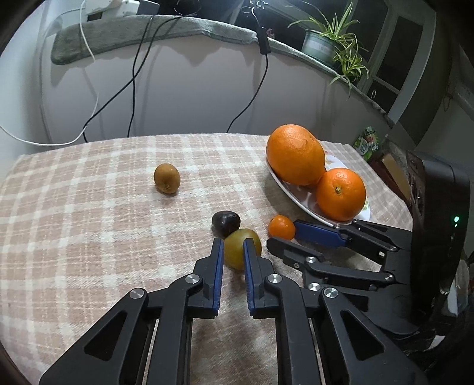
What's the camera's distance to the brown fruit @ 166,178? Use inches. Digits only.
6.5

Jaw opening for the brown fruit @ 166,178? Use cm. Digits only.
2.6

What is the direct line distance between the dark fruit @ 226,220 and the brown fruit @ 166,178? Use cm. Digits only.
6.9

